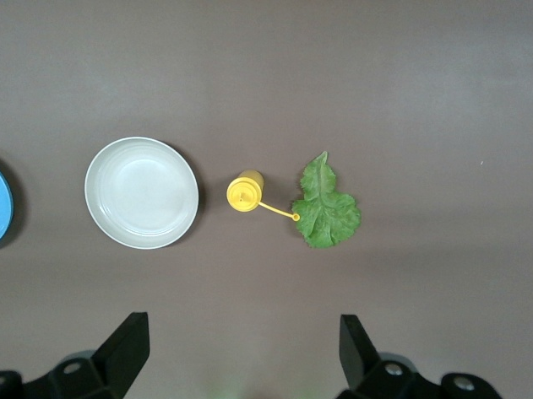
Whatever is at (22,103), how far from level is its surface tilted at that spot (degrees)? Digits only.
0
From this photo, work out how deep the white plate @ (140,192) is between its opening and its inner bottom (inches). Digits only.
0.8
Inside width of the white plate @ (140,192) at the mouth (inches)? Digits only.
7.3
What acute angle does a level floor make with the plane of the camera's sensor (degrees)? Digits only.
11
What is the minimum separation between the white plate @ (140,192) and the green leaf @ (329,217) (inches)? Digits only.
6.5
